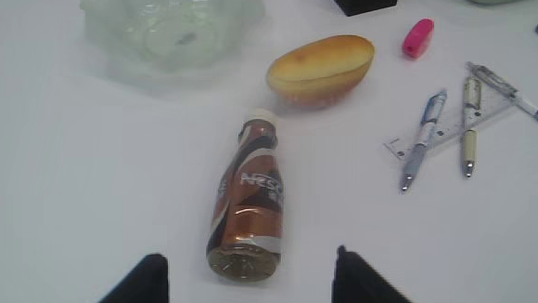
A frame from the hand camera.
Question: Which way, and how far, should the hand shift sideways to be centered on the bread (centimetres)?
Answer: right by 7.2 centimetres

Question: Along the tool's pointing axis, how far past the tip is the bread (centimetres)?
Answer: 35.1 centimetres

